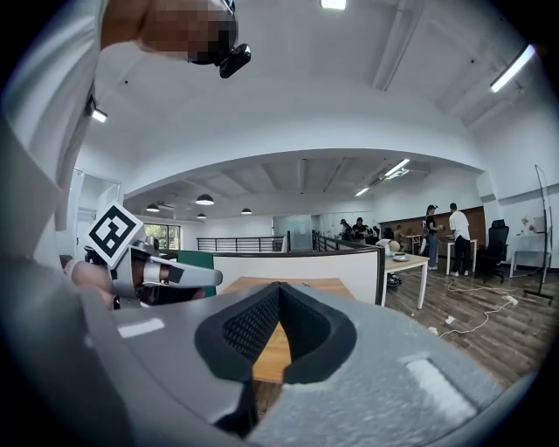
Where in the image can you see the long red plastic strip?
Long red plastic strip not found

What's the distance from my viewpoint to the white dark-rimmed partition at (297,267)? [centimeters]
Approx. 121 cm

